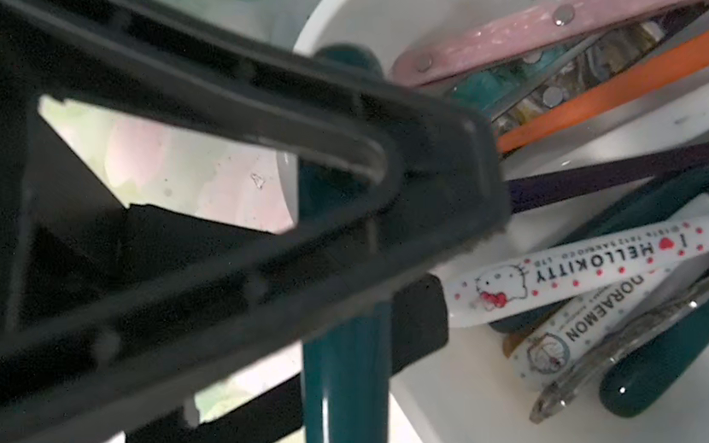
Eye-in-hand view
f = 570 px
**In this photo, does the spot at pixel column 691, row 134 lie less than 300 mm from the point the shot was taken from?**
Yes.

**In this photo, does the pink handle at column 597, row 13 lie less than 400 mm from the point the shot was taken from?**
Yes.

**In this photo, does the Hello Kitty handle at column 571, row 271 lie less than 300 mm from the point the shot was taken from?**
Yes.

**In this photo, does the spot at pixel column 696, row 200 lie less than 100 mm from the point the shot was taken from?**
No.

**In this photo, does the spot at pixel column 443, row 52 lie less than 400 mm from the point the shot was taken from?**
Yes.

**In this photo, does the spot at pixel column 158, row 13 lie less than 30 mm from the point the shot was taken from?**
No.

